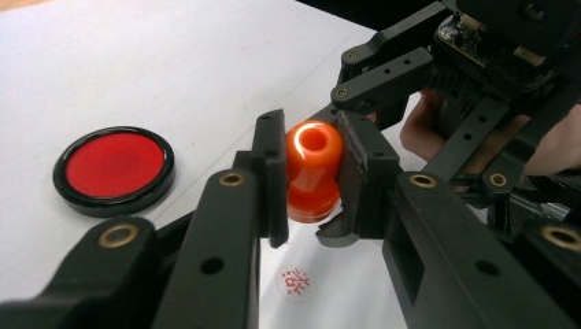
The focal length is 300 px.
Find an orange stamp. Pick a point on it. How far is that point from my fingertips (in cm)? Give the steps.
Where the fingertips would meet: pixel (303, 151), depth ≈ 10.8 cm
Orange stamp: pixel (314, 170), depth ≈ 9.4 cm
Ahead = object depth - fingertip depth = 9.4 - 10.8 = -1.4 cm
Right of the fingertips ≈ 0.3 cm
Down from the fingertips ≈ 0.7 cm
Total distance = sqrt(ahead^2 + right^2 + down^2) = sqrt((-1.4)^2 + 0.3^2 + 0.7^2) = 1.6 cm
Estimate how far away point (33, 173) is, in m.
0.186
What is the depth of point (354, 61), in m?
0.151
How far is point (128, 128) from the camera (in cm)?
20.9
